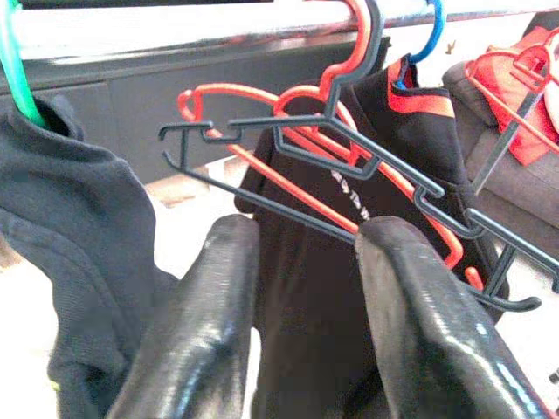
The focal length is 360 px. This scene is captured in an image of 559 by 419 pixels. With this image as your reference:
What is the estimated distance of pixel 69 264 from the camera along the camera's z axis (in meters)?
0.187

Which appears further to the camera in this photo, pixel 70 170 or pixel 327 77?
pixel 327 77

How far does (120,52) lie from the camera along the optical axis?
155 millimetres

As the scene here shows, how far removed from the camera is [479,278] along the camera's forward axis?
11.61 inches

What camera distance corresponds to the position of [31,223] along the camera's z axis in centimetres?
17.8

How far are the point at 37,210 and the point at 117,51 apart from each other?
0.300ft

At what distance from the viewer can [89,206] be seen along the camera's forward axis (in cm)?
19.4

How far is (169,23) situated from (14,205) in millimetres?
118

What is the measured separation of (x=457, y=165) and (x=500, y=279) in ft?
0.308

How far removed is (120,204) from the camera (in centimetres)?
20.6

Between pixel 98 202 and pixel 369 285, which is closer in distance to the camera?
pixel 369 285

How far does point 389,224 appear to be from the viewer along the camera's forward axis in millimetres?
89

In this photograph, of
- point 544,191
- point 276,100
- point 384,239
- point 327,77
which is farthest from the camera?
point 544,191

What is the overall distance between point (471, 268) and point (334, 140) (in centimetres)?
16.0

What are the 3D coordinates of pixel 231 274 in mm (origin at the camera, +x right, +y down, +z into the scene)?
(-10, 13, 68)

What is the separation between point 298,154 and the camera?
0.279m

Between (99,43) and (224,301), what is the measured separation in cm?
13.8

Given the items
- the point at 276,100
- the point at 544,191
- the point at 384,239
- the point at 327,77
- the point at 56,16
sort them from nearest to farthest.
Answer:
the point at 384,239 < the point at 56,16 < the point at 327,77 < the point at 276,100 < the point at 544,191

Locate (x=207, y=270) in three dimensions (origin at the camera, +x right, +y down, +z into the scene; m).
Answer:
(-0.014, 0.012, 0.067)

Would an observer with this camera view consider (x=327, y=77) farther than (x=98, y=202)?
Yes

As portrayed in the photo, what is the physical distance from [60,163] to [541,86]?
2.002 ft

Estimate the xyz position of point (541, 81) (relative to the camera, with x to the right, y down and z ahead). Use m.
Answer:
(0.379, -0.183, 0.511)

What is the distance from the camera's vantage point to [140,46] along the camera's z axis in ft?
0.515
